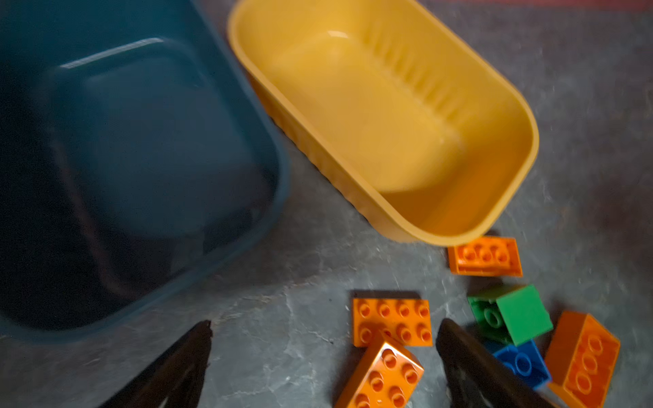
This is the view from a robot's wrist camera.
Using pixel coordinates with the origin at the top-left corner, does the blue lego located at x=522, y=359 have a larger x value than the studded orange brick located at x=400, y=318?
Answer:
Yes.
To make space for a caption beside the studded orange brick located at x=400, y=318, away from the blue lego located at x=522, y=359, should the image be padded on the left or right edge?
Answer:
Left.
